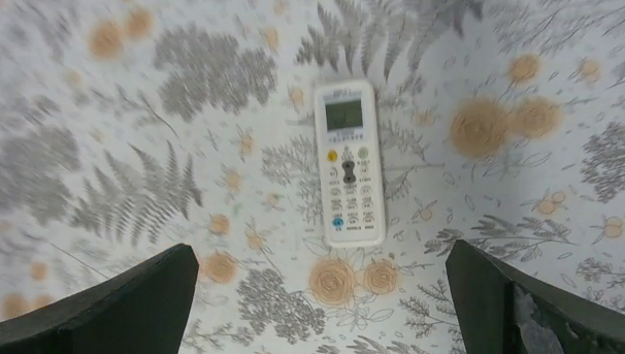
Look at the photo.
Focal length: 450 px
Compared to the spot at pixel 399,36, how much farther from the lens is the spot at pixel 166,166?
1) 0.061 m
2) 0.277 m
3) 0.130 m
1) 0.061 m
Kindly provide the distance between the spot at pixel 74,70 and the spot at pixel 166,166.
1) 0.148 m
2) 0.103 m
1) 0.148 m
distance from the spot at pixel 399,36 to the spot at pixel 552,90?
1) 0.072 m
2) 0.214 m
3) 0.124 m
3) 0.124 m
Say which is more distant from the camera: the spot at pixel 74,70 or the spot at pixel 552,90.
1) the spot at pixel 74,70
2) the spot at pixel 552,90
1) the spot at pixel 74,70
